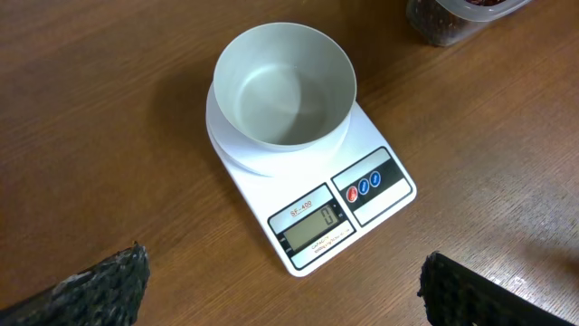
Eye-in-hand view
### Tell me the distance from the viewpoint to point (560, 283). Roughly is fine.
29 centimetres

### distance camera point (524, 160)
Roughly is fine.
33 centimetres

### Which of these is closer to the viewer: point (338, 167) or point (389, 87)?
point (338, 167)

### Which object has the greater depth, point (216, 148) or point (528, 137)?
point (528, 137)

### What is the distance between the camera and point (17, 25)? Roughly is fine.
35 centimetres

